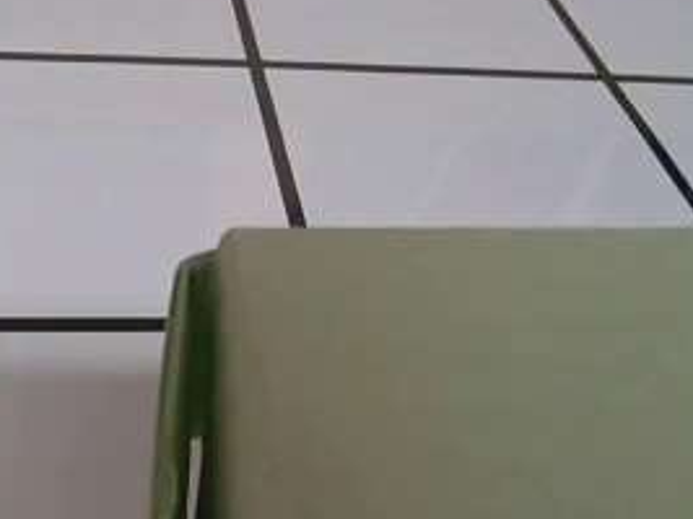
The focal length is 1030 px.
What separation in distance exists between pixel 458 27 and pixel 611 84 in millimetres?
46

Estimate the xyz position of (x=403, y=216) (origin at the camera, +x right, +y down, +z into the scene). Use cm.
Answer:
(1.2, -0.9, 24.0)

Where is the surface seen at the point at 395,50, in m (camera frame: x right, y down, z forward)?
(0.012, -0.057, 0.299)

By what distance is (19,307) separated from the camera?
0.193 m

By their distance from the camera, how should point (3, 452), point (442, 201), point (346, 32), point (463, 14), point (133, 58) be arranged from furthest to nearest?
point (463, 14) → point (346, 32) → point (133, 58) → point (442, 201) → point (3, 452)

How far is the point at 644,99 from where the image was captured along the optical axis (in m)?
0.302

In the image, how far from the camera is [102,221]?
0.218 m

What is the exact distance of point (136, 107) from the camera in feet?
0.835

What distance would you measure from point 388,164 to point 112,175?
66 mm

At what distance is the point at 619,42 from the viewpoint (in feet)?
1.070

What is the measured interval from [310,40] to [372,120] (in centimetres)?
4.0

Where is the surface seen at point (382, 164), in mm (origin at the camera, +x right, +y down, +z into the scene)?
(8, -22, 255)

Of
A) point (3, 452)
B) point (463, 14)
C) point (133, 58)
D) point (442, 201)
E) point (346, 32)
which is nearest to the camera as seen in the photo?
point (3, 452)

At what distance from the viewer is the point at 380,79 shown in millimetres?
285

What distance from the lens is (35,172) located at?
0.744ft

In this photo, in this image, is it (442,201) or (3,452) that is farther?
(442,201)

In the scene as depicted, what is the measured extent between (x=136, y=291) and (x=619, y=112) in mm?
152

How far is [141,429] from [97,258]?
47 mm

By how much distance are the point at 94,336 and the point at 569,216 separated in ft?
0.387

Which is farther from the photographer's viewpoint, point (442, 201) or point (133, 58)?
point (133, 58)

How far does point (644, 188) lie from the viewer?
26.7 cm

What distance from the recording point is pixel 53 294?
198 mm

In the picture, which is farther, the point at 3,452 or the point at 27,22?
the point at 27,22
